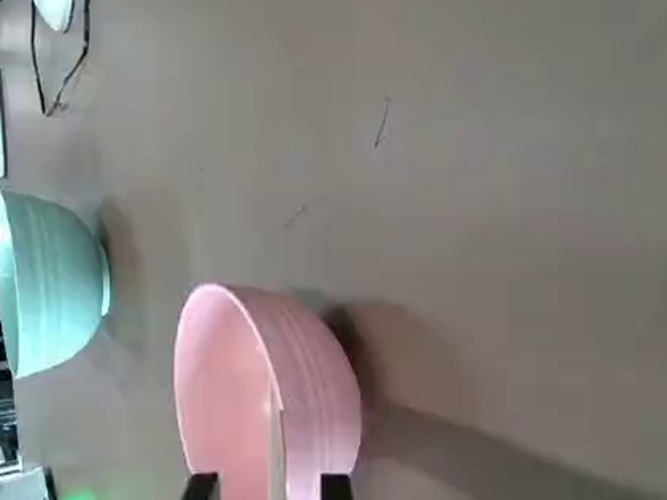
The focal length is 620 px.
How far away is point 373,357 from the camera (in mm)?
267

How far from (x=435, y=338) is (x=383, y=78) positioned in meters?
0.106

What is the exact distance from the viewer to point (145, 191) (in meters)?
0.526

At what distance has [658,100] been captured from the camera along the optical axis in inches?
6.41

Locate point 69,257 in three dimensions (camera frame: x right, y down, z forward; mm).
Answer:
(-259, 8, 589)

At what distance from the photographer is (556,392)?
19.1 centimetres

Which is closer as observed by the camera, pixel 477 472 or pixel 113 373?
pixel 477 472

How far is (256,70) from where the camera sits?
1.123ft

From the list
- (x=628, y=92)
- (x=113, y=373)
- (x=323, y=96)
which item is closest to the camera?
(x=628, y=92)

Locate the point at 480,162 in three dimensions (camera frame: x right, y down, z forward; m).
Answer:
(0.050, -0.029, 0.213)

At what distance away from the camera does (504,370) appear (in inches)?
8.19

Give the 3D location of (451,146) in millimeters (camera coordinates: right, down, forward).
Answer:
(42, -37, 224)

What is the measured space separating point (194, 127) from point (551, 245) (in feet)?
0.966

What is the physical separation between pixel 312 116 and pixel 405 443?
0.157m

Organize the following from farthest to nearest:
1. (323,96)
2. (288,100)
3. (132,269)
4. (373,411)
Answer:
(132,269) > (288,100) > (323,96) > (373,411)

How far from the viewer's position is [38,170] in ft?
3.252

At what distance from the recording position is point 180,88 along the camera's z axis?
0.441 metres

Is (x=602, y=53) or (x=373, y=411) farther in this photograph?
(x=373, y=411)

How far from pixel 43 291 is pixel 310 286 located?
0.363 m

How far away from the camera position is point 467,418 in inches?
8.77

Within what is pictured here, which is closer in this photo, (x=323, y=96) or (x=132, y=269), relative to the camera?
(x=323, y=96)

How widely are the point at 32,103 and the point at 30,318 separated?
58.3 centimetres

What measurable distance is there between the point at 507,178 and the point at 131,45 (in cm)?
43.2
